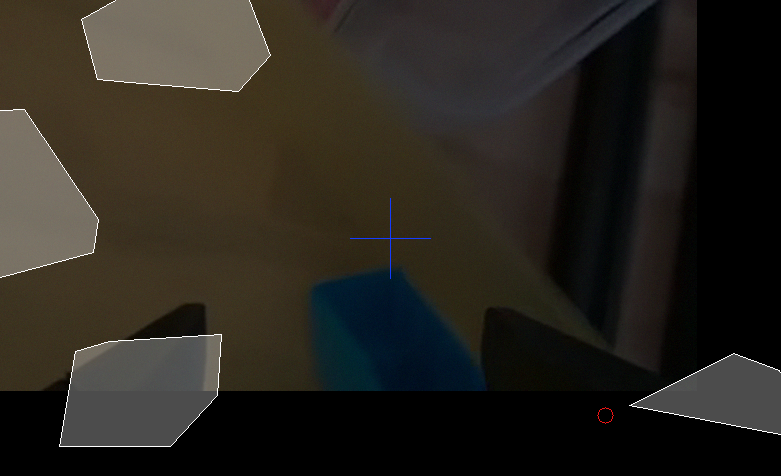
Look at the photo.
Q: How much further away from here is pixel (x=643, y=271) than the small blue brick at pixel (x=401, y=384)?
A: Approx. 7.9 centimetres.
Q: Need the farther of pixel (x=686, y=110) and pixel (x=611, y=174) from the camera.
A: Pixel (x=686, y=110).
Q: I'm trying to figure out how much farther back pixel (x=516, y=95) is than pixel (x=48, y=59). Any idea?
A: Approx. 5.1 centimetres.
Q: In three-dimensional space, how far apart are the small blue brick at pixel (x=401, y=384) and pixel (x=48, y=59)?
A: Approx. 15.4 centimetres.
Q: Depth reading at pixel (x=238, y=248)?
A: Approx. 20.7 centimetres.
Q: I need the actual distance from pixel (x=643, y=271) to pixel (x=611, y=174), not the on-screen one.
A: Approx. 4.7 centimetres.
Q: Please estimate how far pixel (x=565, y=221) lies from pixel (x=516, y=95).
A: Approx. 5.3 centimetres.
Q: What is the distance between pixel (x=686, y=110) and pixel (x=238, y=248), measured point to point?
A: Approx. 19.6 centimetres.
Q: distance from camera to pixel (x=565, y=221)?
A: Approx. 23.5 centimetres.
